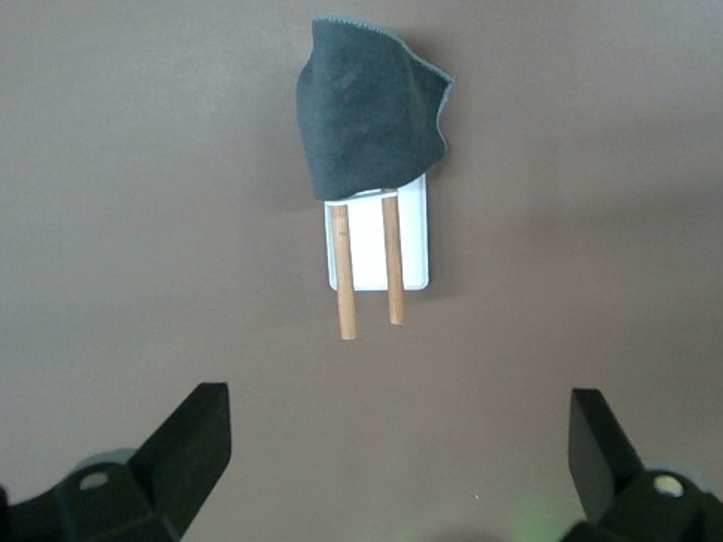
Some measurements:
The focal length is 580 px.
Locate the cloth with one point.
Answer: [370, 109]
